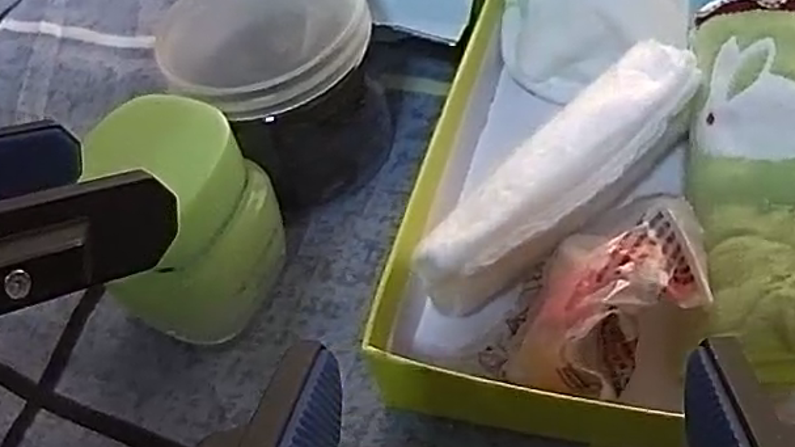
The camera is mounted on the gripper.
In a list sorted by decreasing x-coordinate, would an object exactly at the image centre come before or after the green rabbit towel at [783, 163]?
After

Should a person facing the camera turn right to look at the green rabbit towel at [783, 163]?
No

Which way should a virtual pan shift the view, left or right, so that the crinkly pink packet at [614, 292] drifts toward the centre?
Right

